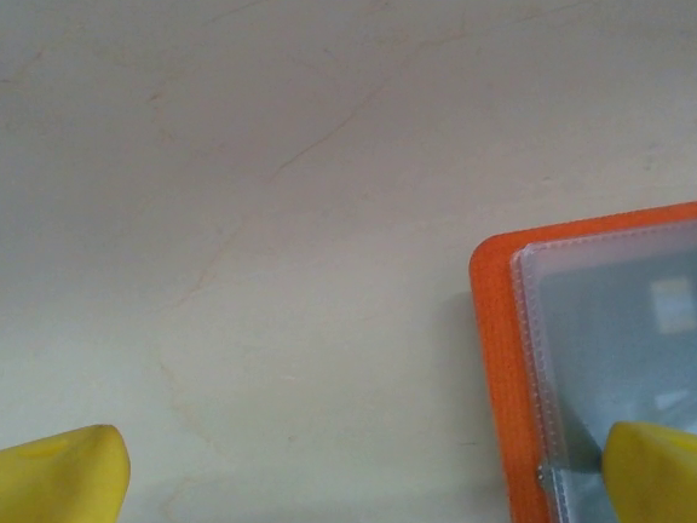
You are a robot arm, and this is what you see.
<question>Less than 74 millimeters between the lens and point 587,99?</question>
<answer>No</answer>
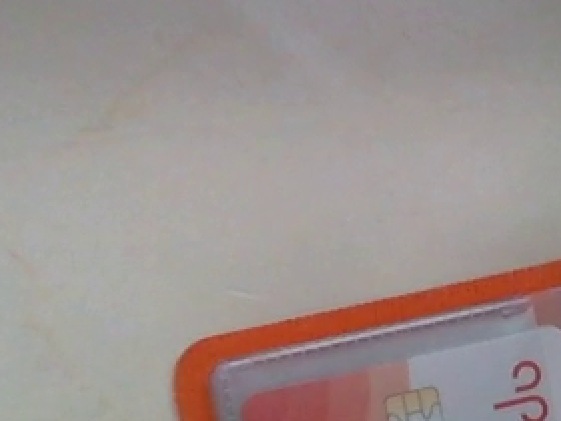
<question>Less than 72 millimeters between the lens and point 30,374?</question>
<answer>No</answer>
